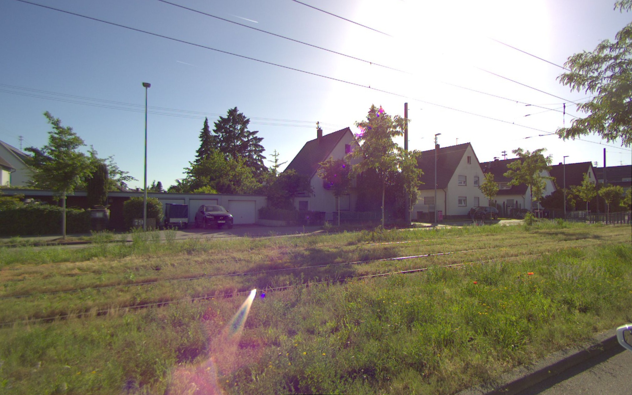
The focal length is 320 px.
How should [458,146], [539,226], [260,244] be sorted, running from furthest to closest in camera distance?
[458,146]
[539,226]
[260,244]

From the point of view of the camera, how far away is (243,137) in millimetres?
75032

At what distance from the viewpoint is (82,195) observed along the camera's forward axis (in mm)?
23637

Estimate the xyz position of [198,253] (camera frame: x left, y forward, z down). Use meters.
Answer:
(3.14, 8.52, 1.35)

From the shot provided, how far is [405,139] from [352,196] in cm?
777

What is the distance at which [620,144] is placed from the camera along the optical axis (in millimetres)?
9138

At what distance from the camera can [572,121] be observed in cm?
789

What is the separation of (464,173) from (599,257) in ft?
127

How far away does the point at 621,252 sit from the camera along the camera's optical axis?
823cm

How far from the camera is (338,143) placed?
3330cm

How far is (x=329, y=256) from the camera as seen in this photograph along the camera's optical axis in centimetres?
840

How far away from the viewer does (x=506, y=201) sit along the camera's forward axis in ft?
175

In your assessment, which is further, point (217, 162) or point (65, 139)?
point (217, 162)

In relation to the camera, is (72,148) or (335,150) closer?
(72,148)

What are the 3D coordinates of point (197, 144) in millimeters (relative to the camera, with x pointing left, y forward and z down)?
(17866, 47965, -7843)

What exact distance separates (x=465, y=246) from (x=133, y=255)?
9911 millimetres

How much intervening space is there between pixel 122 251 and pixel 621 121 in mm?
13662

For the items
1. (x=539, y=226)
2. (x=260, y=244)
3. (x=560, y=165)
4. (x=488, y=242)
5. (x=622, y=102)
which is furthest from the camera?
(x=560, y=165)

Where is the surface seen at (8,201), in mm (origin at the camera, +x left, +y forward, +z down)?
(16768, 17501, 94)

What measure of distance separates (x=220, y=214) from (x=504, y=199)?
4922cm

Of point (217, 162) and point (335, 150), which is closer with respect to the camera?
point (335, 150)

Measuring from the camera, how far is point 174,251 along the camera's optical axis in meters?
9.33

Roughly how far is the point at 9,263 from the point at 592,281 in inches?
451
